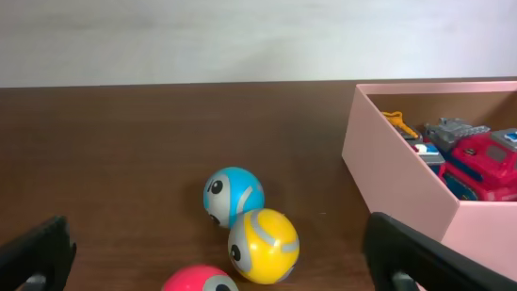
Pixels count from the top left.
Relative to where the hand is now, is the red ball located at (198, 277) left or right? Answer in a sentence. -> Aligning the TCP with the red ball located at (198, 277) requires a shift to the left.
Please say if the blue ball located at (234, 193) is on the left or right of the tool. Answer in a sentence. -> To bring the tool in line with the blue ball located at (234, 193), nudge it right.
Question for the scene: gripper goes 23 centimetres ahead in its facing direction — is the yellow ball located at (263, 237) still beyond it? Write 1 for yes and 0 for no. -> 0
